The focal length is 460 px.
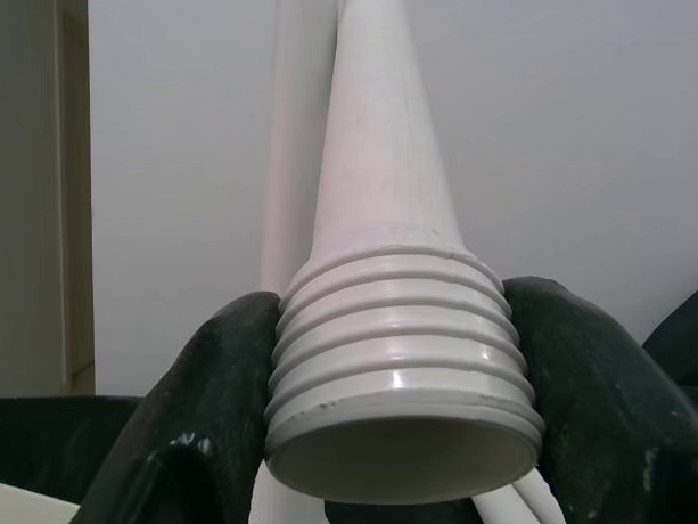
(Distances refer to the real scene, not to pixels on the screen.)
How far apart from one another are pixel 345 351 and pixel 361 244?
0.065 ft

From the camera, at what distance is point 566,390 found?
0.216ft

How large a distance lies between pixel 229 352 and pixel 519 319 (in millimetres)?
50

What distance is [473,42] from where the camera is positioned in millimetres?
461

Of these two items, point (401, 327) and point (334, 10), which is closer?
point (401, 327)

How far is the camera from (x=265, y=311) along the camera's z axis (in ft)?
0.28

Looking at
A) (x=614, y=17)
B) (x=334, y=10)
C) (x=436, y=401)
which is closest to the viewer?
(x=436, y=401)

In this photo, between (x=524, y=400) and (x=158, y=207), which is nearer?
(x=524, y=400)

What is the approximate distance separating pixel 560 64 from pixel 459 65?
0.342 feet

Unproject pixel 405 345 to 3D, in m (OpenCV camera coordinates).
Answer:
(0.008, 0.012, 0.066)

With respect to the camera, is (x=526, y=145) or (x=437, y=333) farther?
(x=526, y=145)

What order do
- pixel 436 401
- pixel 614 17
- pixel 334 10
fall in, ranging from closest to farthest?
1. pixel 436 401
2. pixel 334 10
3. pixel 614 17

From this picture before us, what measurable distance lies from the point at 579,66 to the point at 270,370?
0.51 m

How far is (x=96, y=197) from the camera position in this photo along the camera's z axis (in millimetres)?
497

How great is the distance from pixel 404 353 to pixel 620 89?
52.2 cm

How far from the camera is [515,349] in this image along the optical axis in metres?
0.07

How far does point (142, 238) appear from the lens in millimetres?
497

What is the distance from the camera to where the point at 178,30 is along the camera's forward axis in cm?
47.8

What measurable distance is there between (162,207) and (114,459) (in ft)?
1.56

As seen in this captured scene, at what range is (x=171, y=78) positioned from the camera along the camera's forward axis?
1.584 feet

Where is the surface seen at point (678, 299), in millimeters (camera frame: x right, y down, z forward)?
(367, 41, 502)

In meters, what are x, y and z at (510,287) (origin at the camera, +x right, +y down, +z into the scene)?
(0.031, 0.005, 0.086)

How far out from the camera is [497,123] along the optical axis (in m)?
0.47
